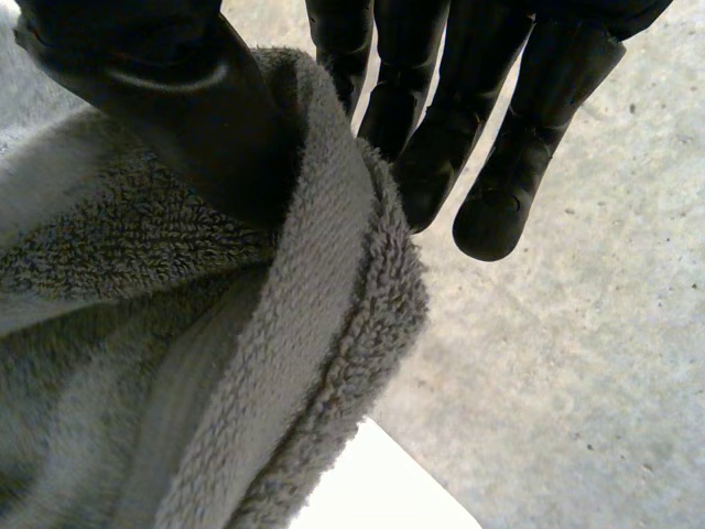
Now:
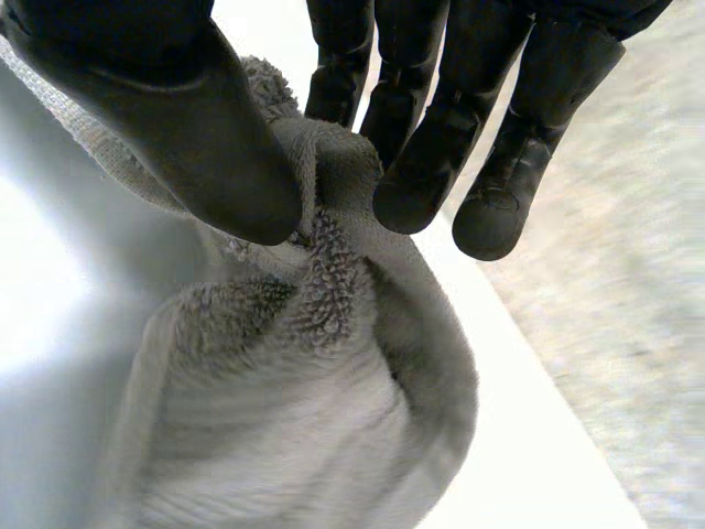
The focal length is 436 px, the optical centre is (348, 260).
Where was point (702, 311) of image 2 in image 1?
[440, 349]
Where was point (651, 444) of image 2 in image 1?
[441, 448]
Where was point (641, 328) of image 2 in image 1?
[412, 370]
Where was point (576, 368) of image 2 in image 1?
[383, 410]
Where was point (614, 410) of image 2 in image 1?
[414, 432]
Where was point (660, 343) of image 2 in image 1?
[425, 377]
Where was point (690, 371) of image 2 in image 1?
[446, 391]
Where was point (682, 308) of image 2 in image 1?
[429, 350]
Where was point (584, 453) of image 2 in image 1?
[398, 472]
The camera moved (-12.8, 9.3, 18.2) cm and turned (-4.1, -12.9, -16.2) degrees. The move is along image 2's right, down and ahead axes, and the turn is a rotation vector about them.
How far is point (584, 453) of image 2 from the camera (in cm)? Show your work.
Match in image 1: (398, 472)
Lens distortion: small
With the camera's turn undone = (398, 472) rotated by (4.1, 12.9, 16.2) degrees = (438, 461)
Parallax in x = 438 − 584 = -146 px
Pixels from centre = 438 − 348 = 90 px
Depth = (focal length × move right − pixels from centre × move ahead) ÷ parallax = (436 × (-12.8) − 90 × 18.2) ÷ (-146) = (-5580.8 − 1638) ÷ (-146) = -7218.8 ÷ (-146) = 49.4 cm
